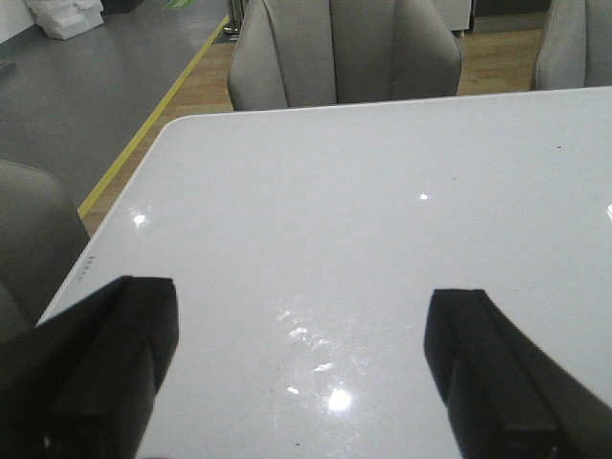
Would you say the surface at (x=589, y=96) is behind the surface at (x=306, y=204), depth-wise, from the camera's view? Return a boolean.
True
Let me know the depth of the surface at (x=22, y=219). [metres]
Around 0.685m
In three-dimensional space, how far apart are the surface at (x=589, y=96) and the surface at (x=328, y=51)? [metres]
Around 0.535m
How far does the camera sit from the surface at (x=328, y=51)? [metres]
Around 1.060m
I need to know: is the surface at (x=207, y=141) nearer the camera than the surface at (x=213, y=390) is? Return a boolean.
False
